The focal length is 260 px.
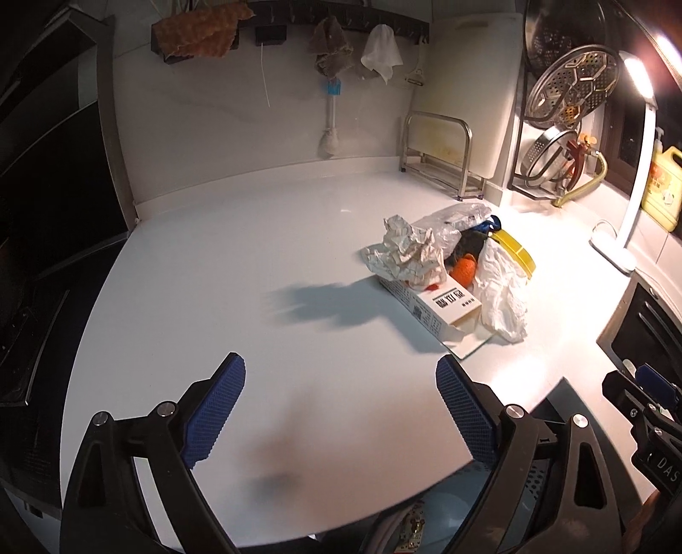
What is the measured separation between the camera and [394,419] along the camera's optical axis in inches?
6.46

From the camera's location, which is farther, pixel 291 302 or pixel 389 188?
pixel 389 188

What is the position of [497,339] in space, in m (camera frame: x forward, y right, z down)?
(0.214, 0.150, 0.052)

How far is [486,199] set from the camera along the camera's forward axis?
1.633 feet

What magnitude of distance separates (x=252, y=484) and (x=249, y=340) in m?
0.125

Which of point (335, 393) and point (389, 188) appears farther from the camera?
point (389, 188)

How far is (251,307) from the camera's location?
25.0 centimetres

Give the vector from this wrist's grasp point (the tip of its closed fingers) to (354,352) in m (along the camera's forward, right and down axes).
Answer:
(0.080, 0.011, 0.021)

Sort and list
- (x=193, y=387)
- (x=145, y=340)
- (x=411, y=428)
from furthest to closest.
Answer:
1. (x=145, y=340)
2. (x=411, y=428)
3. (x=193, y=387)

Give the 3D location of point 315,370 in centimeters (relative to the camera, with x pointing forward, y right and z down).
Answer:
(19.7, -2.0, 6.7)

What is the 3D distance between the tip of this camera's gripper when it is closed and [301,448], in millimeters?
80

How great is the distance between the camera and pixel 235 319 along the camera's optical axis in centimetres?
23.7

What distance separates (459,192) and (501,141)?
14.5 cm

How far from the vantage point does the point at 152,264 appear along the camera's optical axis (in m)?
0.313

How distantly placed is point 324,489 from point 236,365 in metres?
0.103

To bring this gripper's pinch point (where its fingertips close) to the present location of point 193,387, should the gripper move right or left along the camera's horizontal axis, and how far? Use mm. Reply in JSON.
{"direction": "left", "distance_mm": 53}

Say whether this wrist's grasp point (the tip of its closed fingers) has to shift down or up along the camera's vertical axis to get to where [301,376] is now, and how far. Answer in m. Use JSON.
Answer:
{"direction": "down", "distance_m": 0.036}

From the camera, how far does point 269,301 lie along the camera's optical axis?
0.845 ft

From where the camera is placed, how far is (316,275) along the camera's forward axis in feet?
0.952

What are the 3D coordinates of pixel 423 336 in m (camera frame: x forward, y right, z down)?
(0.223, 0.073, 0.045)

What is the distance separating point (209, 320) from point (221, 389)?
0.571 ft

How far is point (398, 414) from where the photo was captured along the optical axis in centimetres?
16.8

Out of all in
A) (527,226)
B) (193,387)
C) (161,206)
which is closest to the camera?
(193,387)

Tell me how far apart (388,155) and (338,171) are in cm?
14.7

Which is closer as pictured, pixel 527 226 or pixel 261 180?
pixel 527 226

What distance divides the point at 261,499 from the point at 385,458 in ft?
0.280

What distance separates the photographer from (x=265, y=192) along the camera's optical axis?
0.504 metres
